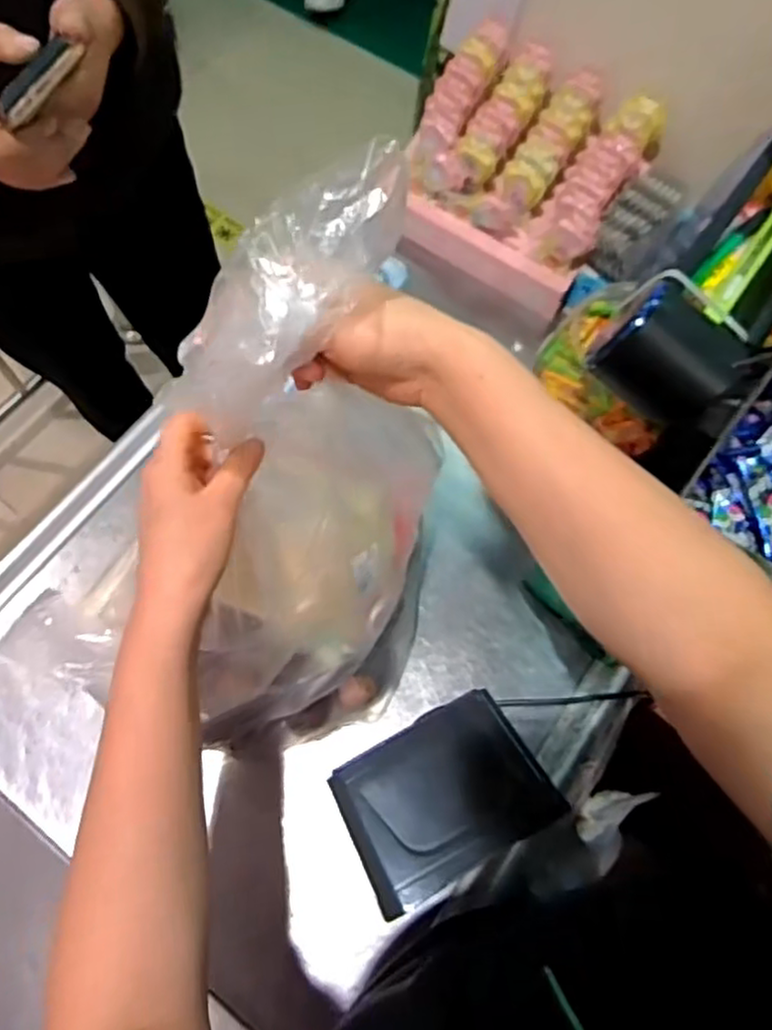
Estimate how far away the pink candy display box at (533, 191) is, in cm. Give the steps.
Opposite edges: (584, 69), (458, 274)
True size ≈ 25.6 cm
Size in pixels = √((584 - 458)² + (274 - 69)²) = 241 px
Focal length ≈ 700 px
Distance = focal length · true size / size in pixels = 700 · 25.6 / 241 = 74.4 cm
